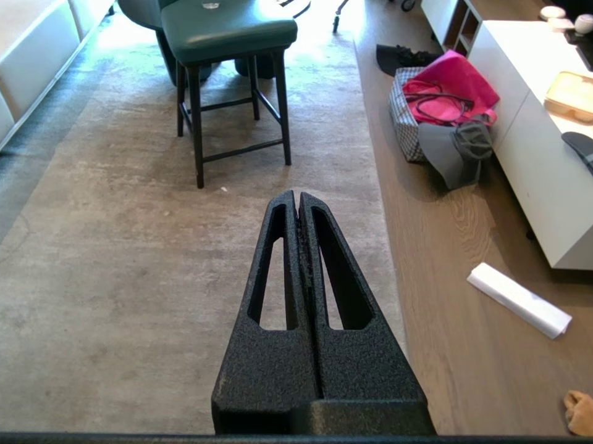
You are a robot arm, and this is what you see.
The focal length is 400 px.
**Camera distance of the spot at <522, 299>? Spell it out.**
Four feet.

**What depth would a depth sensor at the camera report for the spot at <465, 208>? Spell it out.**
Five feet.

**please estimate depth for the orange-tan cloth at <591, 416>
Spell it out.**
Four feet.

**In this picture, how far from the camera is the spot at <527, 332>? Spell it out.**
Four feet.

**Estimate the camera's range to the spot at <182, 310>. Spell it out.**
Four feet.

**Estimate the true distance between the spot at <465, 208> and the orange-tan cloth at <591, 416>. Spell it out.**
Three feet.

